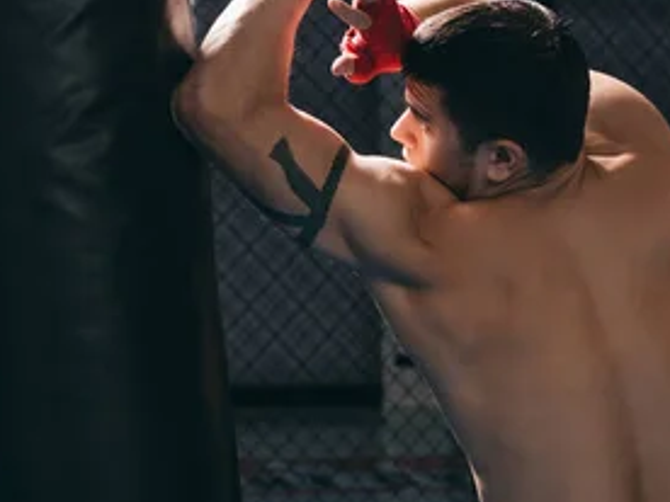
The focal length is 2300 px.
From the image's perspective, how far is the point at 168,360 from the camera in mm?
2781

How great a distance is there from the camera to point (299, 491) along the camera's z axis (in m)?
8.89

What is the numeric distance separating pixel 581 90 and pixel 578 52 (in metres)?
0.05

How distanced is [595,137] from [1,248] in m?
0.80

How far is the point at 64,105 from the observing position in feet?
8.85

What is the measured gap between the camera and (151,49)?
2745 millimetres

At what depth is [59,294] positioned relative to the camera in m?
2.72

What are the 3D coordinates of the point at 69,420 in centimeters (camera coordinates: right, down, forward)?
(-32, 20, 274)

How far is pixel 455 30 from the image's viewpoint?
2.75 meters

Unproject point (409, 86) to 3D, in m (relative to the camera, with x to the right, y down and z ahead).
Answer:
(0.09, -0.20, 2.82)

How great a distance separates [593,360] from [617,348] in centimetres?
3

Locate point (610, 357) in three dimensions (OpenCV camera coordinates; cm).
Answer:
(34, 13, 282)

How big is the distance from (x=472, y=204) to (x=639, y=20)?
304 inches

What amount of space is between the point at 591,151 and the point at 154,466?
27.9 inches

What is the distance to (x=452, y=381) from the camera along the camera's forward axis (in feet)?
9.27

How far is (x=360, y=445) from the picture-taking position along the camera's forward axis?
33.3 feet

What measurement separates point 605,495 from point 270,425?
7.77m

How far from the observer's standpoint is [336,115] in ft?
35.1
